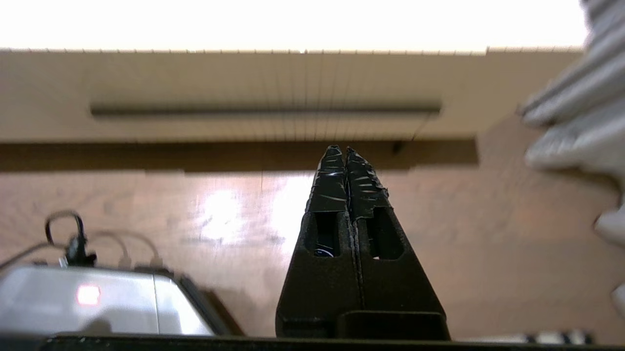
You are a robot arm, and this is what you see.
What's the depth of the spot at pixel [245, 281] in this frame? It's roughly 711 mm from the lens.
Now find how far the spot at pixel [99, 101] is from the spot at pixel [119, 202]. About 332 mm apart.
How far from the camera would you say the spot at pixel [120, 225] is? Looks like 741 mm.
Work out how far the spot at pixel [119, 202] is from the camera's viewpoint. The spot at pixel [119, 202] sits about 754 mm away.
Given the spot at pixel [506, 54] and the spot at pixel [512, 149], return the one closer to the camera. Closer: the spot at pixel [506, 54]
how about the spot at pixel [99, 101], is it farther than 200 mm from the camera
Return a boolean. true
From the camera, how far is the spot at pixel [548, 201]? The depth is 777 mm.
